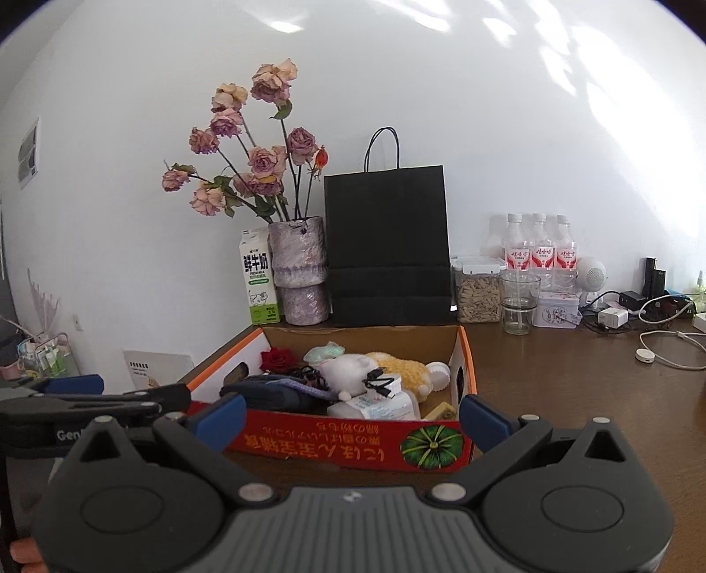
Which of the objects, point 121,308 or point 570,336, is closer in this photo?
point 570,336

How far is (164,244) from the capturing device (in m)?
0.906

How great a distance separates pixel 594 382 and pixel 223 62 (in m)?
1.143

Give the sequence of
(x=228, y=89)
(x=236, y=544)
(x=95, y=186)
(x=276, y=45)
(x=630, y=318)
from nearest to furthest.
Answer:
(x=236, y=544)
(x=228, y=89)
(x=630, y=318)
(x=276, y=45)
(x=95, y=186)

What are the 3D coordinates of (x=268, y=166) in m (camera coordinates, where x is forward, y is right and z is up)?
(0.552, -0.158, 0.284)

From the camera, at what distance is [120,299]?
1.038 meters

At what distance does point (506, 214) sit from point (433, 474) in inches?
23.86

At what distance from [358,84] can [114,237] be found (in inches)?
38.95

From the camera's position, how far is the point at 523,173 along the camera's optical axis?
0.622m

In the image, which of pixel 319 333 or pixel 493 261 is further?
pixel 493 261

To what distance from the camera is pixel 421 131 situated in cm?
64.8

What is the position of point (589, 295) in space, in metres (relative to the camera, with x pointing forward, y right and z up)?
(0.624, 0.552, 0.052)

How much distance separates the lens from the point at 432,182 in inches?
22.84

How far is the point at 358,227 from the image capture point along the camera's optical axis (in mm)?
658

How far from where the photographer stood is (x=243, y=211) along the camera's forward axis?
2.658 ft

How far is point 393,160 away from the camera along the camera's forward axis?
0.680 meters

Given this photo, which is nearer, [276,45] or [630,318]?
[630,318]

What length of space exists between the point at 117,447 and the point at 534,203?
2.638 ft

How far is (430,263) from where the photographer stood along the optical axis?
634 mm

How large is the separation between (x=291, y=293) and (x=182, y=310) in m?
0.471

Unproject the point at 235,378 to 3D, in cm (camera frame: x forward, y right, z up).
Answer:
(44.5, -17.0, -8.7)

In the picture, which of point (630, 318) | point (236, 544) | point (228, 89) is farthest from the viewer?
point (630, 318)

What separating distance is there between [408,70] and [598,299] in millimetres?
703
